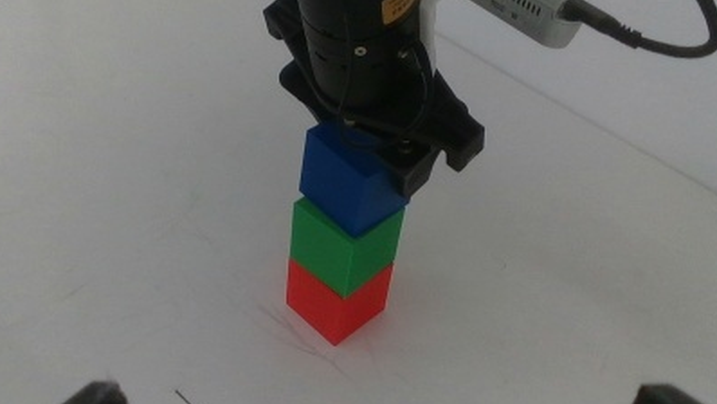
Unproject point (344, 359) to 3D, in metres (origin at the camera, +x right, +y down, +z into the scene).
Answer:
(-0.009, 0.107, 0.552)

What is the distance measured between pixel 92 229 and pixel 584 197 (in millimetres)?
401

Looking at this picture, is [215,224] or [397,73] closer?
[397,73]

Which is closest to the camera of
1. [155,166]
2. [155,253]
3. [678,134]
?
[155,253]

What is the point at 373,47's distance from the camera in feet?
1.133

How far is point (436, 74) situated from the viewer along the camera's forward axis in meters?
0.385

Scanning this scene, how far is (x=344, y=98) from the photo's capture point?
0.375 metres

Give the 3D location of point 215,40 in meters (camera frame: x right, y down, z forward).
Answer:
(-0.138, -0.156, 0.789)

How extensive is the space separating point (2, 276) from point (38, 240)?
0.127ft

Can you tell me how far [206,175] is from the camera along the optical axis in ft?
2.162

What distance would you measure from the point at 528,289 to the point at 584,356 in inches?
2.56

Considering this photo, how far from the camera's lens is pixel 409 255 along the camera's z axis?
2.052 ft

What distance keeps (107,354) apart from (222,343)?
7.5 centimetres

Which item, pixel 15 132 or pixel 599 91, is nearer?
pixel 15 132

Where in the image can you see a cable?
(615, 26)

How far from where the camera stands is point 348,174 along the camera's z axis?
0.450m

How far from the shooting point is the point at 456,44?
83.5cm

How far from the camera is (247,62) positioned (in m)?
0.771
